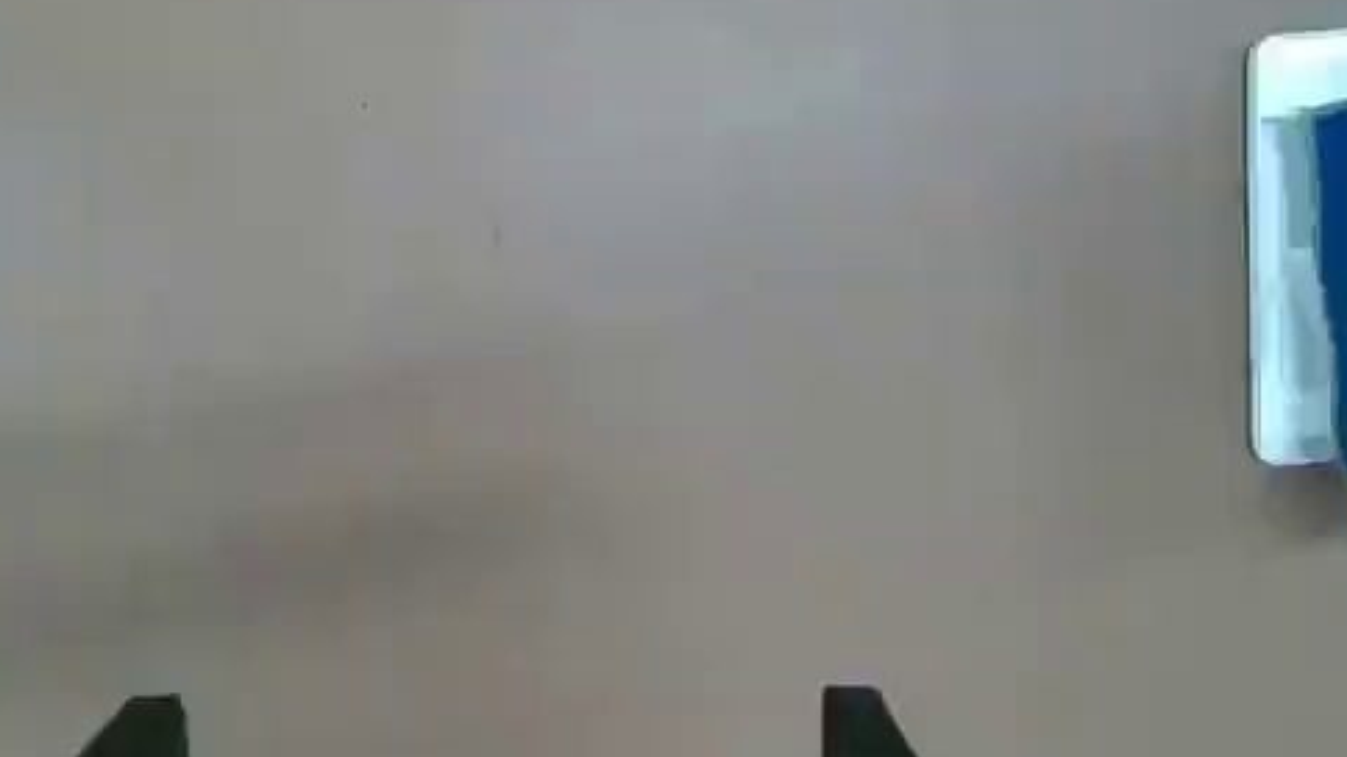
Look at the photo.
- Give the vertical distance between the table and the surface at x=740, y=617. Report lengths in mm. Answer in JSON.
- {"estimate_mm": 0}
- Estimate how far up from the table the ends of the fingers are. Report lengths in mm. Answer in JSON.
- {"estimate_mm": 444}
